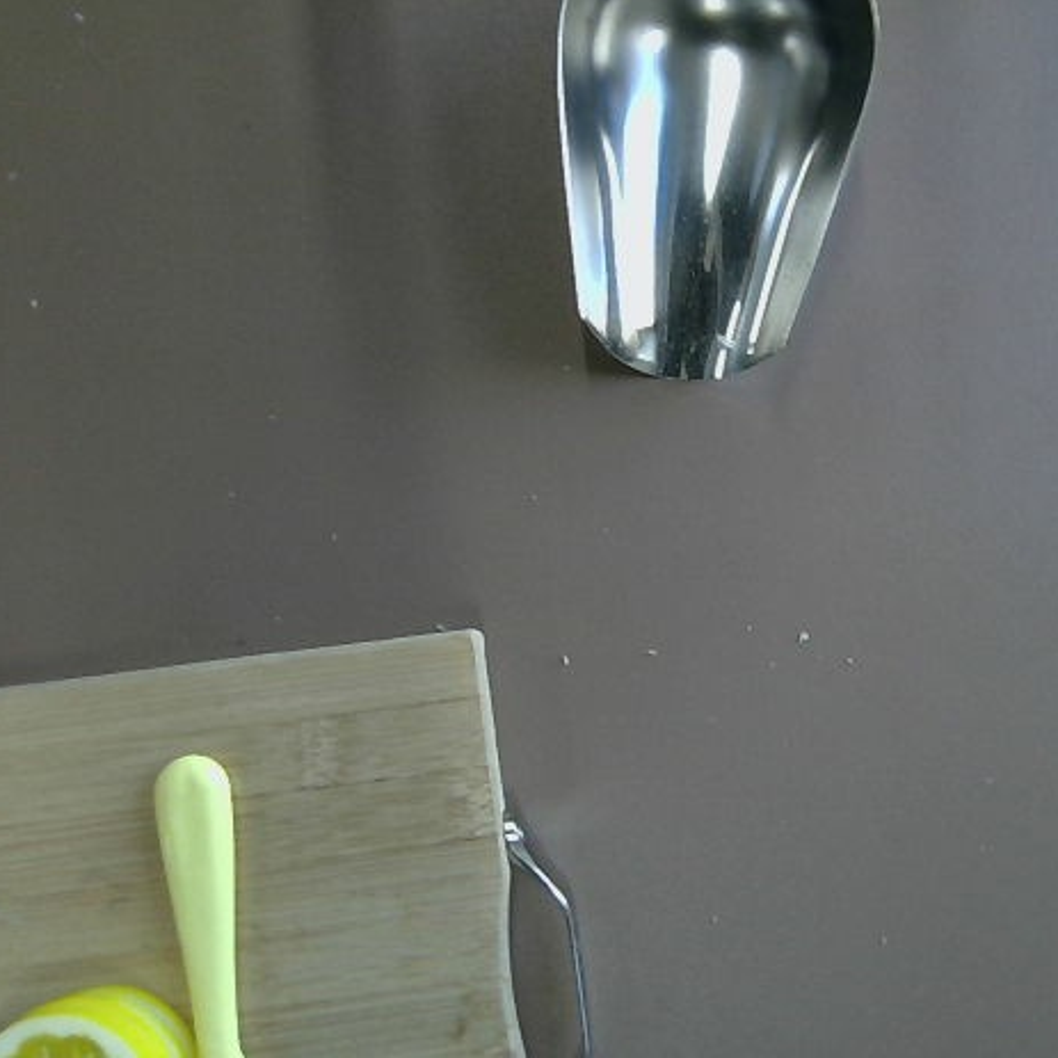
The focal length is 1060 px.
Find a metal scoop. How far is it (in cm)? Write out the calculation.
Position in the image: (716, 76)
Edges: (565, 170), (844, 170)
Size in pixels = 844 - 565 = 279 px
Actual size ≈ 8.7 cm
Distance = focal length × actual size / size in pixels = 1060 × 8.7 / 279 = 33.1 cm
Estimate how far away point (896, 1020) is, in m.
0.358
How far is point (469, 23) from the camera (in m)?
0.356
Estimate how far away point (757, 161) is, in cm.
33.4
